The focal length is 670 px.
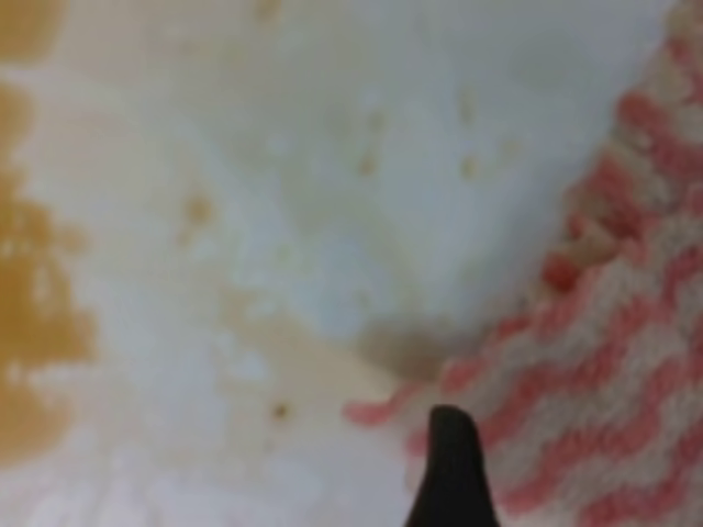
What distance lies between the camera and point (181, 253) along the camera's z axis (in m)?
0.164

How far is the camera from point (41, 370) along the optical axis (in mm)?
166

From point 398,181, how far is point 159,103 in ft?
0.198

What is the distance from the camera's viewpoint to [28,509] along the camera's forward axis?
0.170 metres

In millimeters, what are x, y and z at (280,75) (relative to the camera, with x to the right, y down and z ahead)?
(-14, -50, 161)

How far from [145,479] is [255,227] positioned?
0.070 m

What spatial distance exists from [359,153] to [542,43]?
2.03 inches

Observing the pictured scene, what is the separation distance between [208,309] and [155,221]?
25mm

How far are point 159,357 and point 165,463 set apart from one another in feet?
0.090

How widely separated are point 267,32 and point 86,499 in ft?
0.407

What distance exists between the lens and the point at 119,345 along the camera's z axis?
16.6 cm

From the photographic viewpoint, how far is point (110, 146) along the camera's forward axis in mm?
161

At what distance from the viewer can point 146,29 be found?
159mm

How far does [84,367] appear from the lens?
16.6cm

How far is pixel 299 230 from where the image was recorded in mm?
165

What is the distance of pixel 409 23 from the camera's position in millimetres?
162

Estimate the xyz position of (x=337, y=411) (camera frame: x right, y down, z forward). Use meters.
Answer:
(0.000, 0.033, 0.171)

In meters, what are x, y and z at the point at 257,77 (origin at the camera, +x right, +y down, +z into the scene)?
(-0.020, -0.049, 0.161)
